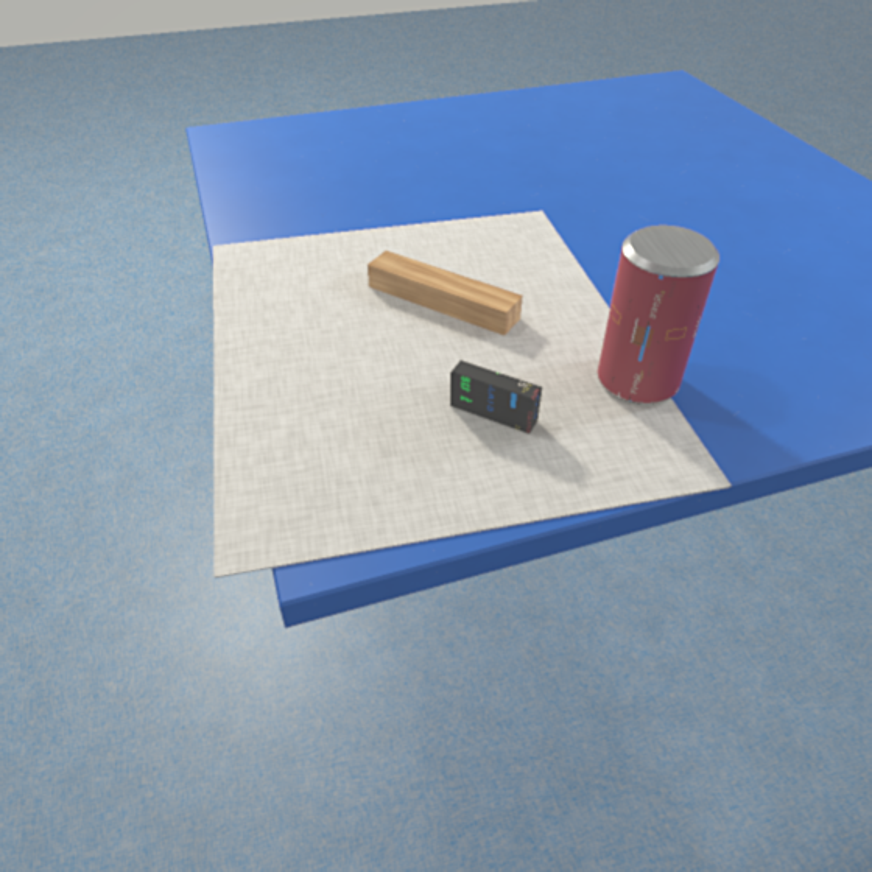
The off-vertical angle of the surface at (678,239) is 90 deg.
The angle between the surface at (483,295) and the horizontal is 1 deg.
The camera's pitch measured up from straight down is 46 deg.
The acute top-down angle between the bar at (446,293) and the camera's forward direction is 58 deg.
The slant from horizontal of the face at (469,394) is 90 deg.
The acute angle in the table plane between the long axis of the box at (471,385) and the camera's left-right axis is 28 deg.
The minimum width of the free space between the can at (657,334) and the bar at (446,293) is 87 mm.
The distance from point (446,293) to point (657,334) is 200 mm.
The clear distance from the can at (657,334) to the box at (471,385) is 66 mm.
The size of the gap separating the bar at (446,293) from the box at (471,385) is 88 mm.
